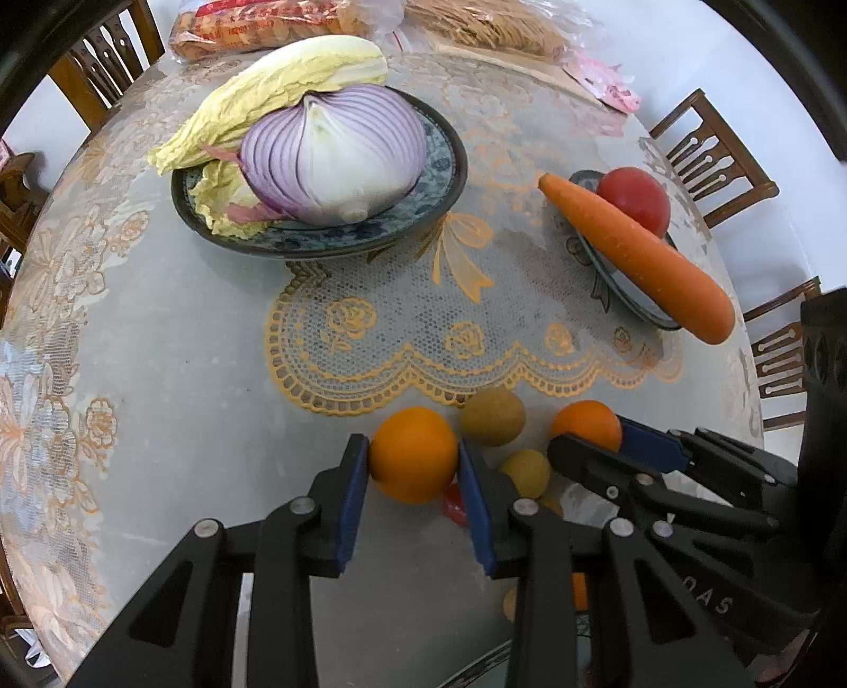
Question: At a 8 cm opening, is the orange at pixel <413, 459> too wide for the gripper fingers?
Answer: No.

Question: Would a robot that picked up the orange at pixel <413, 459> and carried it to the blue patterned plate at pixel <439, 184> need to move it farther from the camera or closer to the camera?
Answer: Farther.

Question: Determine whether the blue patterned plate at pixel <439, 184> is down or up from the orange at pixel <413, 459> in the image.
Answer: Up.

